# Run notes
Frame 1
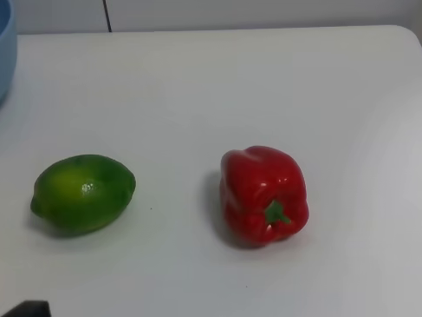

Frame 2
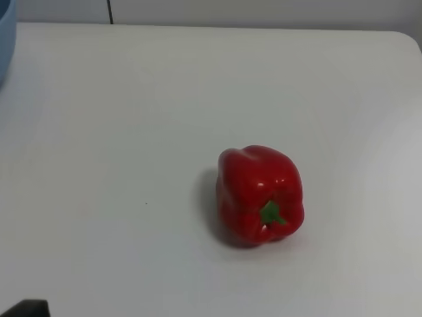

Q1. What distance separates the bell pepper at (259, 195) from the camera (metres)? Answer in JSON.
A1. {"result_m": 0.412}

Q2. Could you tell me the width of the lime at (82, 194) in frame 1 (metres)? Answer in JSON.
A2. {"result_m": 0.075}

